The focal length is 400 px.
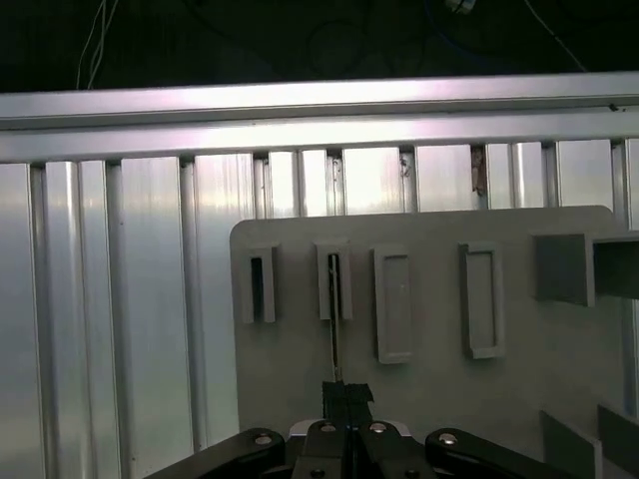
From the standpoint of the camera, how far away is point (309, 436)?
10.8 cm

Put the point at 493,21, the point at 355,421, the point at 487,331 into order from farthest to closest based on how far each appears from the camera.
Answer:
the point at 493,21, the point at 487,331, the point at 355,421

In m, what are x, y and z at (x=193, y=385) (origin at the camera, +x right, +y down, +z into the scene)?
(-0.067, 0.076, 0.213)

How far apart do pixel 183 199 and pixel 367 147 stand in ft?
0.344

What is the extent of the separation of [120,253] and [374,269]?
0.448 feet

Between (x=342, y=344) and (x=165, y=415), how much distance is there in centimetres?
10.4

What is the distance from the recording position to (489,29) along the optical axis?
106.4 cm

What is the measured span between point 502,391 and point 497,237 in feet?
0.271

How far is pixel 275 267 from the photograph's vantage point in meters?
0.197

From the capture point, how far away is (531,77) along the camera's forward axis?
21.8cm

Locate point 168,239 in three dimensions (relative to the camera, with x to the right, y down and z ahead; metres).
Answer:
(-0.081, -0.003, 0.213)

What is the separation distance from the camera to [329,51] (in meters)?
1.051

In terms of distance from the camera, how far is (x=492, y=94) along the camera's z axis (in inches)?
8.53

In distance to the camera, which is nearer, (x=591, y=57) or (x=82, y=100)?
(x=82, y=100)

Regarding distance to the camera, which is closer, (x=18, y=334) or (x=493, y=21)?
(x=18, y=334)

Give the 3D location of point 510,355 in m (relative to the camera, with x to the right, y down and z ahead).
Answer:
(0.103, 0.059, 0.209)

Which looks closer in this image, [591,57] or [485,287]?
[485,287]

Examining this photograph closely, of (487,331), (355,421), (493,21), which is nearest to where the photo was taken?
(355,421)

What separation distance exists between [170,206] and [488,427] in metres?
0.208

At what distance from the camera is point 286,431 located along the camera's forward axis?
0.206 meters

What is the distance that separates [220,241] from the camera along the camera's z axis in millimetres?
213

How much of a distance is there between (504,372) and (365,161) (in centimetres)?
13.6

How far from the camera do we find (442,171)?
21.6 centimetres
